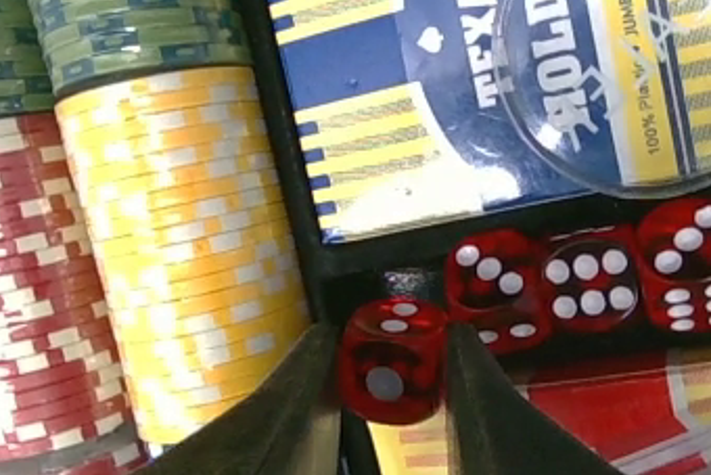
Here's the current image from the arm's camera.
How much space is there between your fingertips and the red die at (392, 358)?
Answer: 0.7 cm
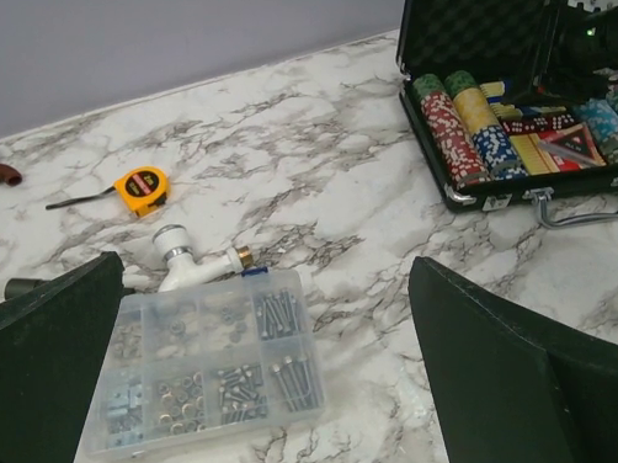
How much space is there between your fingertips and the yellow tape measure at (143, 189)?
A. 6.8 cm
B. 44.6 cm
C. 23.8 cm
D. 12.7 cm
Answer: B. 44.6 cm
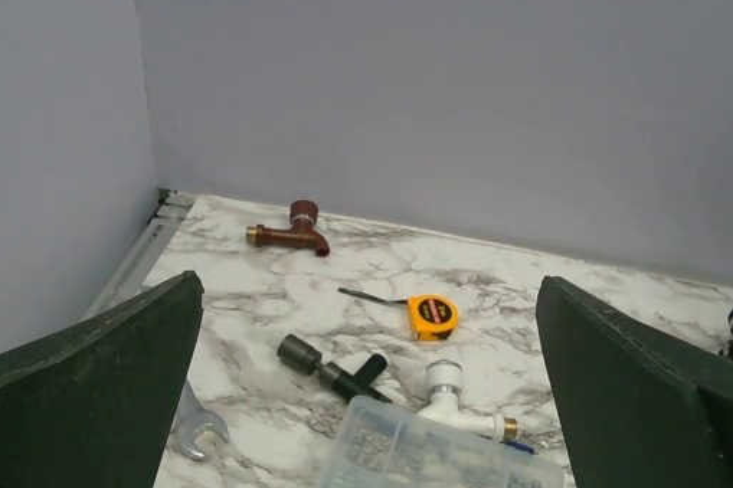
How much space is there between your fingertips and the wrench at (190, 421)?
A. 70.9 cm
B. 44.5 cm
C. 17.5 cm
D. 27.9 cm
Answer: B. 44.5 cm
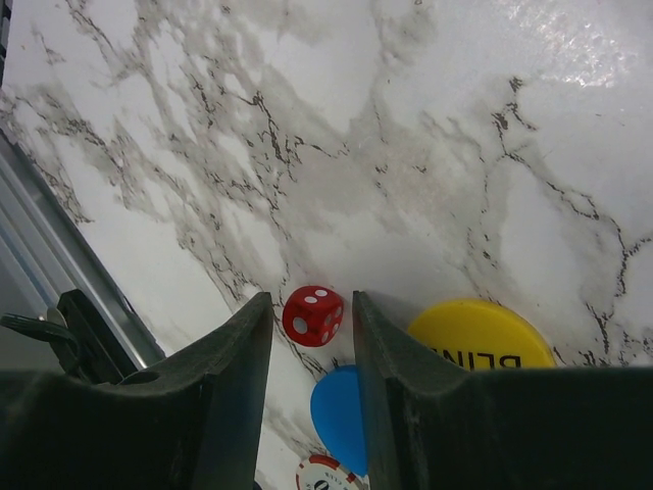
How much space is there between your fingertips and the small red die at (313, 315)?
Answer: 0.7 cm
